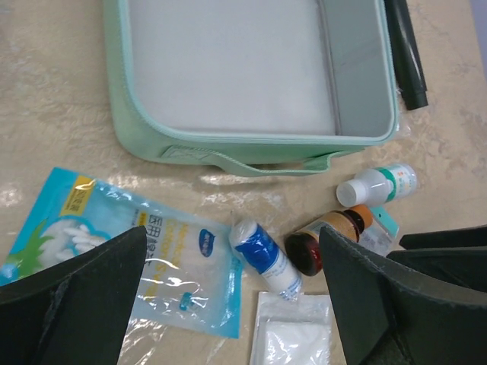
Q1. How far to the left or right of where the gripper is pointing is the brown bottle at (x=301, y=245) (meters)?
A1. right: 0.059

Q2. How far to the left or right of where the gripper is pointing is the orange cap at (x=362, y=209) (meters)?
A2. right: 0.134

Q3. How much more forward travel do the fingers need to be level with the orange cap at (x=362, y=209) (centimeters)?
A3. 11.4

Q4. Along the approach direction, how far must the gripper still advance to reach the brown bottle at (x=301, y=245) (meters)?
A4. 0.063

